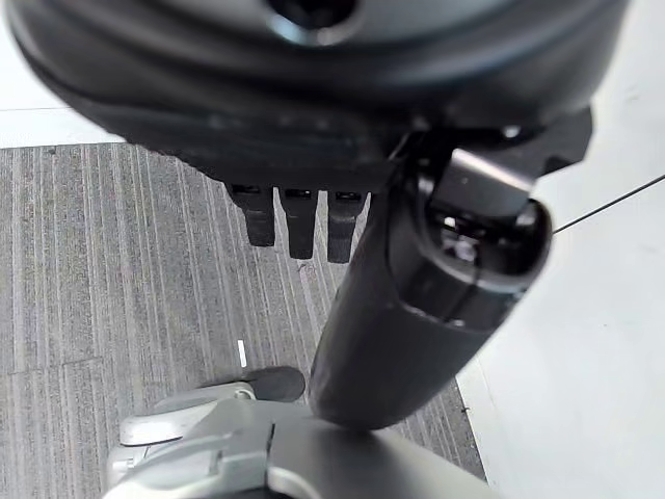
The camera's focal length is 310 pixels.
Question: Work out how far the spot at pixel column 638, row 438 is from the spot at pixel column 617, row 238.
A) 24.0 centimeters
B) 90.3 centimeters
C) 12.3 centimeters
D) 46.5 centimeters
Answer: A

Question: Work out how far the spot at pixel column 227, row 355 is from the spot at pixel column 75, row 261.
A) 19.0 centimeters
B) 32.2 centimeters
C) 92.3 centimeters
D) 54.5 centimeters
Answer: B

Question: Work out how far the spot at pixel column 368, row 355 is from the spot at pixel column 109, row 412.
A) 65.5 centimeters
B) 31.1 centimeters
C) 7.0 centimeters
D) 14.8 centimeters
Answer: A

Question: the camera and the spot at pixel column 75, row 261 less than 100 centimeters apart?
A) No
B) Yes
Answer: B

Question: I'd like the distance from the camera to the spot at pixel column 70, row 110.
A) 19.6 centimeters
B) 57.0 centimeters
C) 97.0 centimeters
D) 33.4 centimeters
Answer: B

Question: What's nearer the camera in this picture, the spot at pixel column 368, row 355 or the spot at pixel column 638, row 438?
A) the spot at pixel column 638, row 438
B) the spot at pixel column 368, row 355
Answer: B

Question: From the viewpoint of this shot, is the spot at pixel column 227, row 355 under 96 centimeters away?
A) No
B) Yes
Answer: B

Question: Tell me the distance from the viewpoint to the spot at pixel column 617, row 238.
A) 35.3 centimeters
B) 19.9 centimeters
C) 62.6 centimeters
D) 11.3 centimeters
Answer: A

